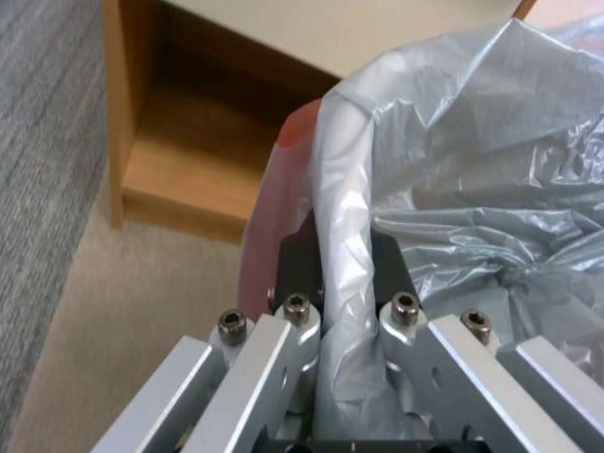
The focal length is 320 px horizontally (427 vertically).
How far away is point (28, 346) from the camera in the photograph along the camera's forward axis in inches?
14.27

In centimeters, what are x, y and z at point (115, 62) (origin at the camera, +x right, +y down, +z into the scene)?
(-18.9, -12.5, 32.4)

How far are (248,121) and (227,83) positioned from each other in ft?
0.265

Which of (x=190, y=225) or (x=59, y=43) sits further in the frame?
(x=59, y=43)

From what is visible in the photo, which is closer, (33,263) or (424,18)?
(424,18)

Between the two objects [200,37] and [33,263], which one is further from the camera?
[200,37]

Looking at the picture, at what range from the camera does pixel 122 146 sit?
1.312 feet

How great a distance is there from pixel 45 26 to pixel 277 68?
434 millimetres

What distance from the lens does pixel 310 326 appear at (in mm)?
89

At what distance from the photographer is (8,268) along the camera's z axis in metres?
0.390

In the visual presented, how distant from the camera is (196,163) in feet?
1.625

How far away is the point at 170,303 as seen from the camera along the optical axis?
44.9 cm

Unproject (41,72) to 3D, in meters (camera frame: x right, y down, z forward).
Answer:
(-0.443, -0.196, 0.543)

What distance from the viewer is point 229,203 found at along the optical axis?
486 millimetres

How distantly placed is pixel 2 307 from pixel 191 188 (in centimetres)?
23.8

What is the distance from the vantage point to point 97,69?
1.957ft

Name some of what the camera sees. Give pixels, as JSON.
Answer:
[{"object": "bag", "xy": [346, 248]}]

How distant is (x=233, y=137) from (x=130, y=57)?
8.16 inches
